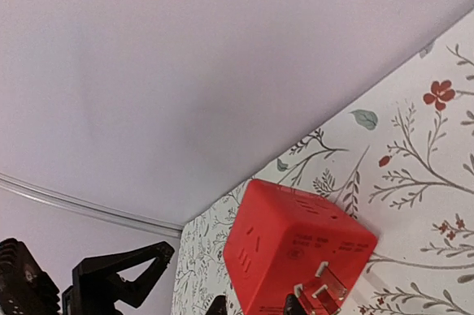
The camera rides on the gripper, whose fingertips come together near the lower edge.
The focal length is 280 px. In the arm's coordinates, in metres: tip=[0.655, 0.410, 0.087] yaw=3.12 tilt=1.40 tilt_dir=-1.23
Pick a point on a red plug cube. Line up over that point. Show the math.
Red plug cube: at (293, 243)
Where the gripper would land: (380, 307)
Error right in the image ≈ 0.004 m
Error up in the image ≈ 0.028 m
Image right, in the arm's axes = (cos(yaw), sin(yaw)) = (cos(3.12), sin(3.12)) = (-1.000, 0.022)
Image up, in the arm's axes = (-sin(yaw), cos(yaw)) = (-0.022, -1.000)
Move = error right × image right + error up × image up = 0.004 × (-1.000, 0.022) + 0.028 × (-0.022, -1.000) = (-0.005, -0.028) m
New position = tip + move = (0.655, 0.410) + (-0.005, -0.028) = (0.650, 0.382) m
Distance to move = √((-0.005)² + (-0.028)²) = 0.028 m
Lined up before the move (within 0.02 m)? 0.028 ≥ 0.02, so no
